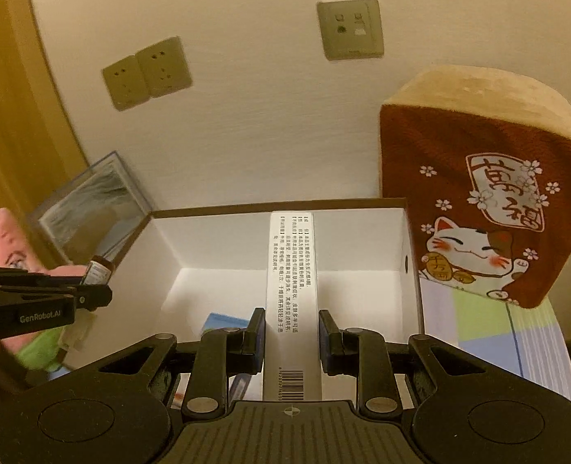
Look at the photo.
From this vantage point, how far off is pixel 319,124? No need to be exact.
Roughly 455 millimeters.
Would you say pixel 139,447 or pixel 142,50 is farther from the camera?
Pixel 142,50.
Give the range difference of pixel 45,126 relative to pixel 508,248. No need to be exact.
Roughly 167 millimeters.
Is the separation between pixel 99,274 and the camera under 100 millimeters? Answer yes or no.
No.
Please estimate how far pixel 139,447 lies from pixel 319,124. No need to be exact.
Roughly 470 millimeters.
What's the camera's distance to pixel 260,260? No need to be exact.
Roughly 422 millimeters.
